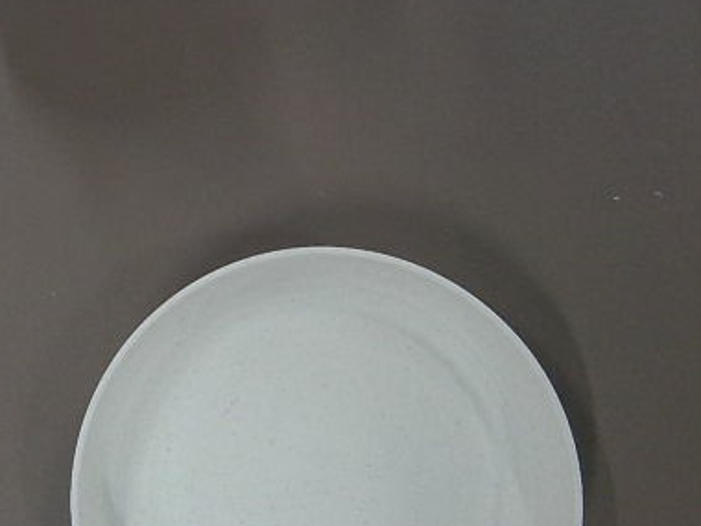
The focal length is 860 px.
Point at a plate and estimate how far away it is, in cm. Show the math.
Pixel: (327, 499)
Endpoints: (72, 474), (578, 474)
Size in the image = 578 - 72 = 506 px
Physical size ≈ 20.1 cm
Distance from the camera = focal length · physical size / size in the image = 860 · 20.1 / 506 = 34.2 cm
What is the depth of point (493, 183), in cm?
37.0
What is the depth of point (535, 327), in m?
0.366
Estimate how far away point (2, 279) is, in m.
0.375
